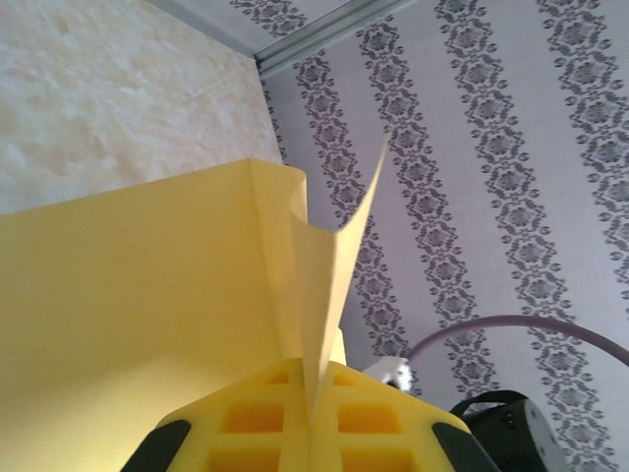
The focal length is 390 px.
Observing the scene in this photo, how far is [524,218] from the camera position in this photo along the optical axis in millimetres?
608

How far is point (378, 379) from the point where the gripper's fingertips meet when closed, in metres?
0.140

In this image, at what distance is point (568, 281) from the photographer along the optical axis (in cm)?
58.9

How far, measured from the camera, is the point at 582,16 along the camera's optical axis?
551 millimetres

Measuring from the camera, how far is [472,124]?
0.628m

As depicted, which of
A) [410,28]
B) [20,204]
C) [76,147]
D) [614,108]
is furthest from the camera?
[410,28]

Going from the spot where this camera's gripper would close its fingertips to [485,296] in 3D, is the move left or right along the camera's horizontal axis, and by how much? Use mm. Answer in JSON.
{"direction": "right", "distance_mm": 295}

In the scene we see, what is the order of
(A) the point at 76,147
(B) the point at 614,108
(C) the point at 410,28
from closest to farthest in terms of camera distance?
(A) the point at 76,147 → (B) the point at 614,108 → (C) the point at 410,28

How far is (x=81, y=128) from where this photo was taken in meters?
0.342

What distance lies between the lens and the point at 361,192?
718 millimetres

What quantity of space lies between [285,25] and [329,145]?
222 mm

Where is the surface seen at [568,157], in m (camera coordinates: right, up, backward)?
(0.392, 0.122, -0.575)

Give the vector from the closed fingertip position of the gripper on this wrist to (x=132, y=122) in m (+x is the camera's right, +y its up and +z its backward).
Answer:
(-0.183, 0.155, -0.304)

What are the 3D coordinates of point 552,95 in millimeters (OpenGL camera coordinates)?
(369, 216, -576)

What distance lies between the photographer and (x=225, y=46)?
24.01 inches

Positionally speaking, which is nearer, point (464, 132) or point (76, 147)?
point (76, 147)

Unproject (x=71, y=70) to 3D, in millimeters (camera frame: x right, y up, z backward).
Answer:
(-215, 154, -348)

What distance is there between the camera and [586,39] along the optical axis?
1.812 feet

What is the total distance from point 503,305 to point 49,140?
650 millimetres

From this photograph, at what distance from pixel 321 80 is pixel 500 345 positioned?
569 mm

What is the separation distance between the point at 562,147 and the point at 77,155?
63.7 centimetres

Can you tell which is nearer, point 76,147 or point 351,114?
point 76,147

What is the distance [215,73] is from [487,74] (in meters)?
0.425

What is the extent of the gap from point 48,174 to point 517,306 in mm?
653

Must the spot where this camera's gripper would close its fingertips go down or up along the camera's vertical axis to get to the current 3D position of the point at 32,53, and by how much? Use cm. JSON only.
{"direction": "up", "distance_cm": 18.9}

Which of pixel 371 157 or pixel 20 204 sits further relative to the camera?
pixel 371 157

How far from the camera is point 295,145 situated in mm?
763
